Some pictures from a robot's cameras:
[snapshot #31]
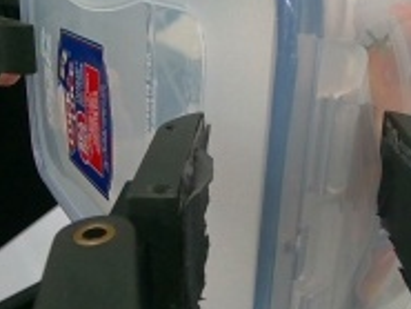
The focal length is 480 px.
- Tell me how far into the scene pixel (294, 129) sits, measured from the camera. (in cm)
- around 8.6 cm
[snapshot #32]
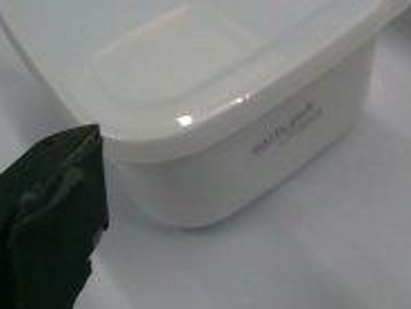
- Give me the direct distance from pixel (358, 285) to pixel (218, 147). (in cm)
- around 6.7 cm
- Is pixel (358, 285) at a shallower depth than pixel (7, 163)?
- yes
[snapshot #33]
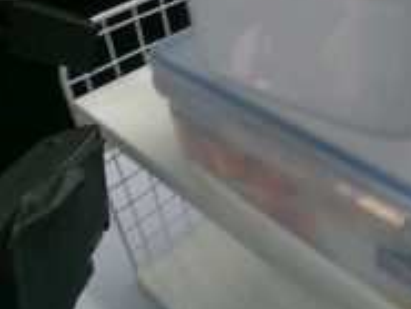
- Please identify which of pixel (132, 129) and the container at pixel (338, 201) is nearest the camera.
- the container at pixel (338, 201)
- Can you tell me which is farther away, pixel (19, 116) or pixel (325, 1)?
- pixel (19, 116)
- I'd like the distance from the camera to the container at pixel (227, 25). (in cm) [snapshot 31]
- around 9.9 cm
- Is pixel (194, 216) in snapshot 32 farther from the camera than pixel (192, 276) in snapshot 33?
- no
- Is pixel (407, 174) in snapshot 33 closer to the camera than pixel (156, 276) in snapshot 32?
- yes
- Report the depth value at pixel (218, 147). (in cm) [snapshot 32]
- around 14.5 cm
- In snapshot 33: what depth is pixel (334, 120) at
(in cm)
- around 16.7 cm
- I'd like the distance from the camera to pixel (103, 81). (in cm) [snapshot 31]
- around 19.1 cm
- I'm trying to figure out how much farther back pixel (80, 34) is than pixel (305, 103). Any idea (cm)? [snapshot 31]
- around 11.7 cm
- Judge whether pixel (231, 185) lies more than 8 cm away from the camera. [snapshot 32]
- yes
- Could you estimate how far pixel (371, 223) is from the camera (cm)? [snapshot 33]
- around 16.3 cm
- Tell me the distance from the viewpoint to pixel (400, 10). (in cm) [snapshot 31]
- around 10.1 cm
